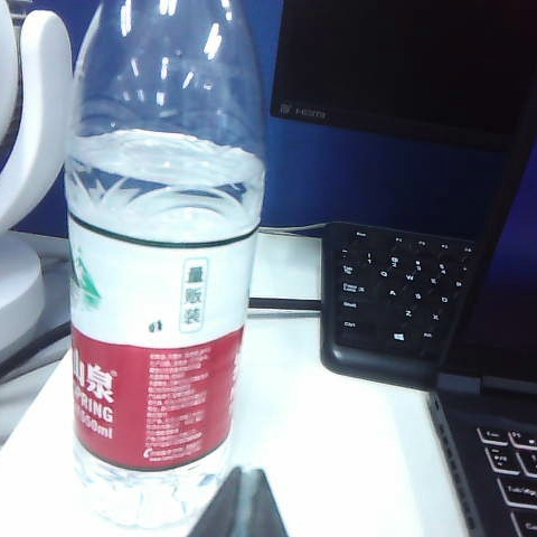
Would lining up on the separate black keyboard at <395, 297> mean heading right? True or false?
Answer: true
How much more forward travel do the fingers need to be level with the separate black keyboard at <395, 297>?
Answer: approximately 23.6 centimeters
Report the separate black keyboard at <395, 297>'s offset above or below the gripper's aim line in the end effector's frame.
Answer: down: 10.8 centimeters
